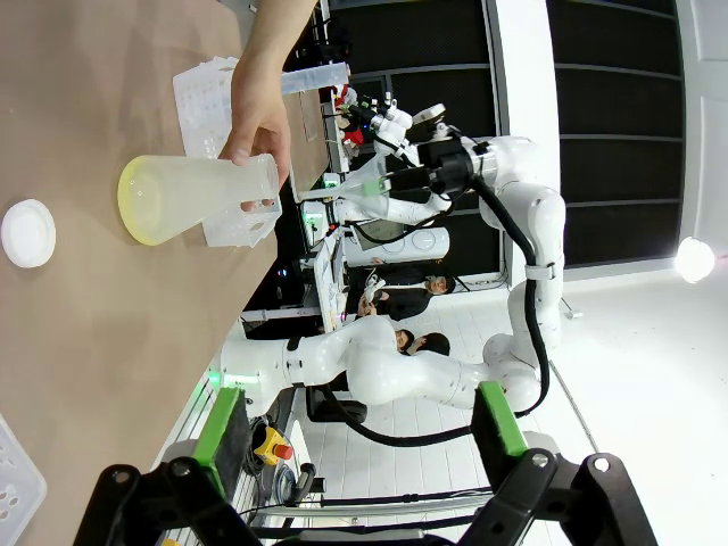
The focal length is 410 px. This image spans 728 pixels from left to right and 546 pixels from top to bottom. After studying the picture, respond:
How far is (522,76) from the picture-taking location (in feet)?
11.768

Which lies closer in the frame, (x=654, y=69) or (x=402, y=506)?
(x=402, y=506)

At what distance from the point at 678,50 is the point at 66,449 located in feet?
19.136

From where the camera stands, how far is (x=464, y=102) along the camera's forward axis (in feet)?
13.046

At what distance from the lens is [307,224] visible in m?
1.914

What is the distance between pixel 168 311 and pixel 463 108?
419.6 cm

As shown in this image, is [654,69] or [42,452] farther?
[654,69]

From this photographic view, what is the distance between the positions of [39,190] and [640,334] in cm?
424.5

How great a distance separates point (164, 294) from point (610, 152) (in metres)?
4.842

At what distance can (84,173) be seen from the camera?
1.055 ft

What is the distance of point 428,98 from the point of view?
3991mm

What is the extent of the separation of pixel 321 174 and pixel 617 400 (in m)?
2.705

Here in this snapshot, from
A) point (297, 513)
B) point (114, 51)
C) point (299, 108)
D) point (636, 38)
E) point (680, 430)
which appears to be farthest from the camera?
point (636, 38)

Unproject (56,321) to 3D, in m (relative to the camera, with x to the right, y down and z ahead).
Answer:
(-0.254, 0.034, 0.274)

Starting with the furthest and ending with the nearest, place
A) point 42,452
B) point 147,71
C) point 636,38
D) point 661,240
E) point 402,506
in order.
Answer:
point 661,240
point 636,38
point 402,506
point 147,71
point 42,452

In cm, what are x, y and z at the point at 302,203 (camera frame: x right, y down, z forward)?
(-27.7, -35.3, 185.0)

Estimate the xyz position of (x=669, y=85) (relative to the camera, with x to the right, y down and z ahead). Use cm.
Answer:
(364.0, -230.9, 352.2)

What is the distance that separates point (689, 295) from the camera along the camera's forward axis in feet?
12.068

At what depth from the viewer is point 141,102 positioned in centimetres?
42.1

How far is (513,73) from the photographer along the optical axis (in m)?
3.585

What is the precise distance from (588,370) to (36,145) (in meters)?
3.636

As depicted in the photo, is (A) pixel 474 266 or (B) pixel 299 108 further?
(A) pixel 474 266

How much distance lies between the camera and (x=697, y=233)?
13.301 feet
